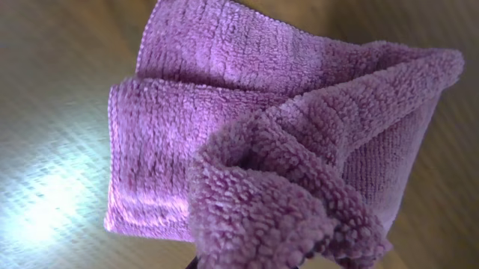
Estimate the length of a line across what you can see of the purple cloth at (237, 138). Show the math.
Real span ≈ 15.4 cm
Edges: (109, 110), (407, 177)
Span in the image = sqrt((407 - 109)^2 + (177 - 110)^2) = 305 px
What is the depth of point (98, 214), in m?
0.13
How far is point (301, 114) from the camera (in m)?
0.10
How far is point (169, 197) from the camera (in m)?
0.11
